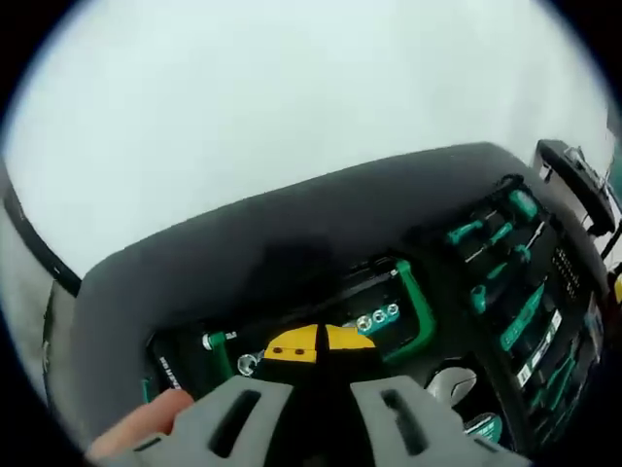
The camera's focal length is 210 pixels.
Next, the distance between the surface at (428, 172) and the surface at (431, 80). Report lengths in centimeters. About 18.1 centimeters
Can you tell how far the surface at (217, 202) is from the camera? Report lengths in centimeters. About 30.6 centimeters
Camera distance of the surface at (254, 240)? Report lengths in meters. About 0.231 meters
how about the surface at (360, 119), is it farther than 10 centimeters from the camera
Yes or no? Yes
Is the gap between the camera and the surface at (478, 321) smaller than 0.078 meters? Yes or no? No
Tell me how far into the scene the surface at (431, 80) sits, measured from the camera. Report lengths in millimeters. About 246 millimeters
